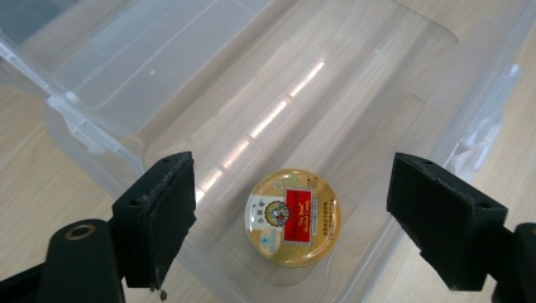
**How far should the jaws open to grab the round gold tin at column 292, row 216, in centimeters?**
6.8 cm

**Estimate the camera's range to the round gold tin at column 292, row 216. In centimeters, please.**
19.7 cm

